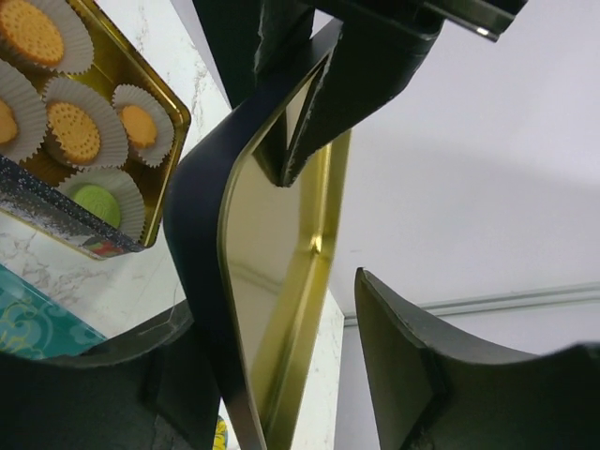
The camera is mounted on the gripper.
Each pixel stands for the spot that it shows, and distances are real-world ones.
Q1. Between the spot at pixel (560,197) and the spot at pixel (481,190), how far is it?
A1. 12.7 cm.

Q2. Give the depth of the spot at pixel (146,241) relative to the camera.
A2. 30.4 cm.

Q3. Out of the spot at pixel (237,18) and the spot at pixel (151,359), which one is the farther away?
A3. The spot at pixel (237,18).

Q4. Is it the case that the spot at pixel (452,131) is closer to the camera than the spot at pixel (327,184)? True or false?
A4. False.

Q5. Find the distance between the spot at pixel (481,190) and the camera.
A5. 62.7 cm.

Q6. Can you estimate how far the spot at pixel (146,241) is from the spot at pixel (151,359)?
A6. 26.0 cm.

